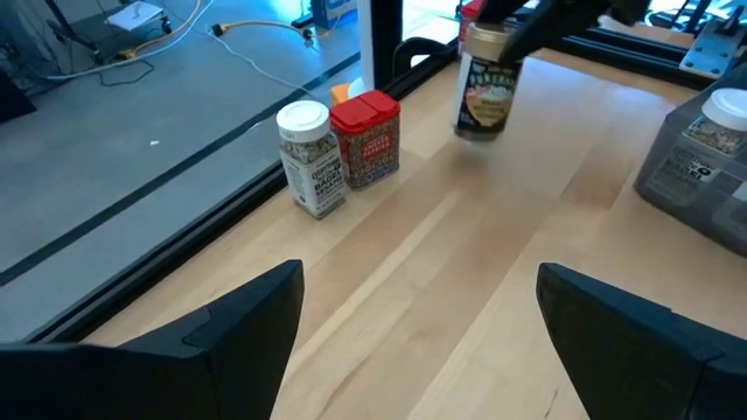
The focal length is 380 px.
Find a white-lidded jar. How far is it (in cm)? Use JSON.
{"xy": [309, 151], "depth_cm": 32.4}
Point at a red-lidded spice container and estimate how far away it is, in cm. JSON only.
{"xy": [364, 118], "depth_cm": 35.9}
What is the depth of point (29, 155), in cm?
186.5
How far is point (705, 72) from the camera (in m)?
0.496
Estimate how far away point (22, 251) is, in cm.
146.4
